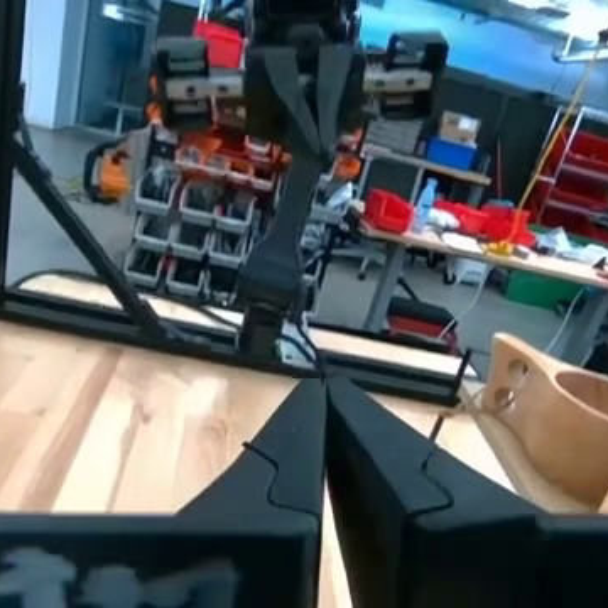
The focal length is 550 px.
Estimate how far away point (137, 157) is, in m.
2.453
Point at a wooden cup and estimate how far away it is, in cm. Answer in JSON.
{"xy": [575, 414], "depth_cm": 36.0}
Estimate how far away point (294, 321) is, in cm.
79.7
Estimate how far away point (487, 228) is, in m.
2.654
